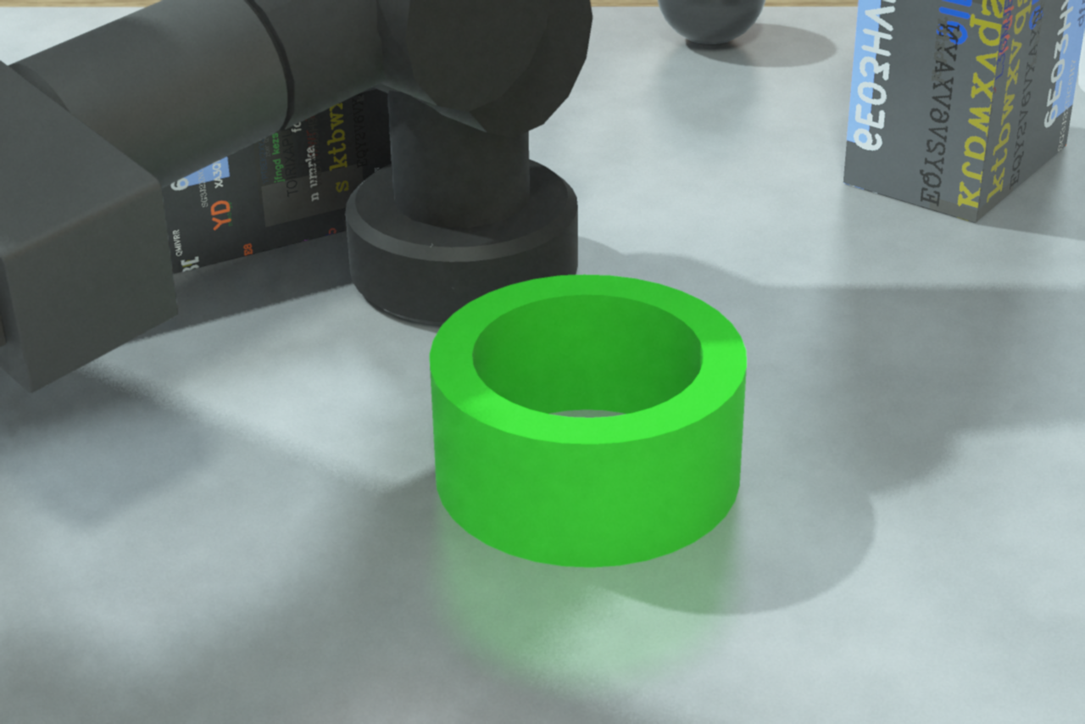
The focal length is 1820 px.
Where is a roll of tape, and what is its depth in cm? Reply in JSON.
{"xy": [587, 464], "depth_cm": 55.9}
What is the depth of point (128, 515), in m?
0.607
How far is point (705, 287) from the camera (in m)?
0.729
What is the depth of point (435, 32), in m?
0.602
